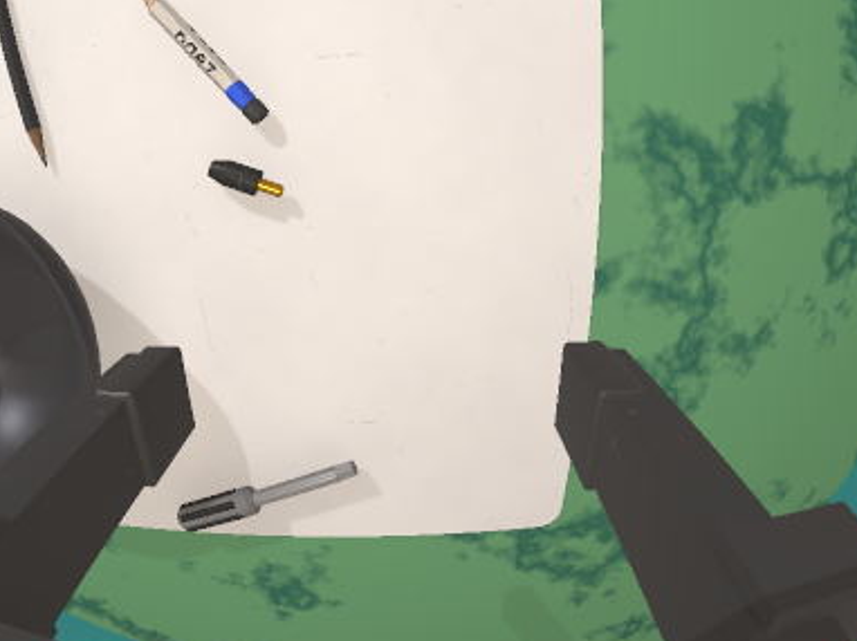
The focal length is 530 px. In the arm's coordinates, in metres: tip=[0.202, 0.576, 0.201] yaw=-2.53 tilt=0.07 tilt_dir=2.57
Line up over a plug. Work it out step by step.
Plug: pixel (243, 178)
Spot straight below the gripper: (379, 257)
Offset right in the picture ≈ -0.054 m
Offset up in the picture ≈ 0.039 m
Picture right, in the arm's axes = (cos(yaw), sin(yaw)) = (cos(-2.53), sin(-2.53)) = (-0.819, -0.574)
Picture up, in the arm's axes = (-sin(yaw), cos(yaw)) = (0.574, -0.819)
Move = offset right × picture right + offset up × picture up = -0.054 × (-0.819, -0.574) + 0.039 × (0.574, -0.819) = (0.067, -0.001) m
New position = tip + move = (0.202, 0.576) + (0.067, -0.001) = (0.269, 0.575) m
Length of the move = √(0.067² + (-0.001)²) = 0.067 m
Lined up before the move (within 0.02 m)? 0.067 ≥ 0.02, so no
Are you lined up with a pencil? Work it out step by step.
Pencil: pixel (205, 57)
Spot straight below the gripper: (379, 257)
Offset right in the picture ≈ -0.068 m
Offset up in the picture ≈ 0.091 m
Picture right, in the arm's axes = (cos(yaw), sin(yaw)) = (cos(-2.53), sin(-2.53)) = (-0.819, -0.574)
Picture up, in the arm's axes = (-sin(yaw), cos(yaw)) = (0.574, -0.819)
Move = offset right × picture right + offset up × picture up = -0.068 × (-0.819, -0.574) + 0.091 × (0.574, -0.819) = (0.108, -0.035) m
New position = tip + move = (0.202, 0.576) + (0.108, -0.035) = (0.310, 0.541) m
Length of the move = √(0.108² + (-0.035)²) = 0.114 m
Lined up (within 0.02 m)? 0.114 ≥ 0.02, so no
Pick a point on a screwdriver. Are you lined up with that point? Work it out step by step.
Screwdriver: pixel (252, 498)
Spot straight below the gripper: (379, 257)
Offset right in the picture ≈ -0.073 m
Offset up in the picture ≈ -0.126 m
Picture right, in the arm's axes = (cos(yaw), sin(yaw)) = (cos(-2.53), sin(-2.53)) = (-0.819, -0.574)
Picture up, in the arm's axes = (-sin(yaw), cos(yaw)) = (0.574, -0.819)
Move = offset right × picture right + offset up × picture up = -0.073 × (-0.819, -0.574) + (-0.126) × (0.574, -0.819) = (-0.013, 0.145) m
New position = tip + move = (0.202, 0.576) + (-0.013, 0.145) = (0.189, 0.721) m
Length of the move = √((-0.013)² + 0.145²) = 0.146 m
Lined up (within 0.02 m)? 0.146 ≥ 0.02, so no
